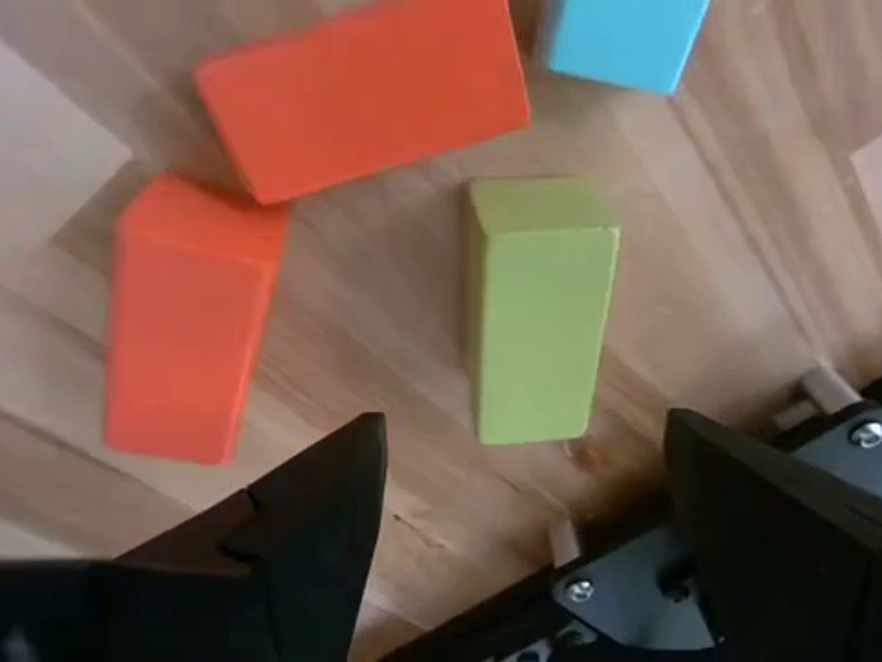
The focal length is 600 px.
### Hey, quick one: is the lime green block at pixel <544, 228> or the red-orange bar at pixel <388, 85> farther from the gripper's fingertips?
the red-orange bar

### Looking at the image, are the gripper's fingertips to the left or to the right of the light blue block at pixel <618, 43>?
left

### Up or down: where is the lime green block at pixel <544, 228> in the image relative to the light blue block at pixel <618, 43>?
down

